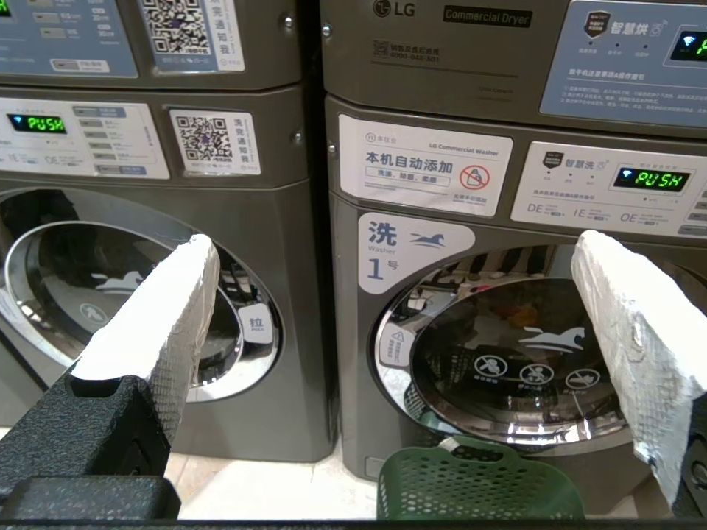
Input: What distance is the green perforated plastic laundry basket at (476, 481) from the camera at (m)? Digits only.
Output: 0.939
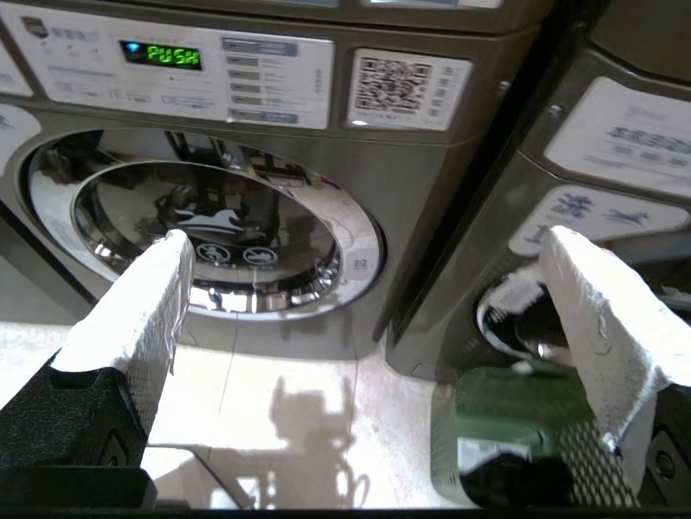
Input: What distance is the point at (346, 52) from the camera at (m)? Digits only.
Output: 0.399
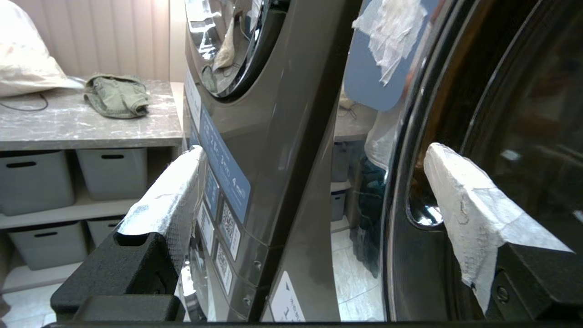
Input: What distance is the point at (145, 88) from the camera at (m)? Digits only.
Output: 1.393
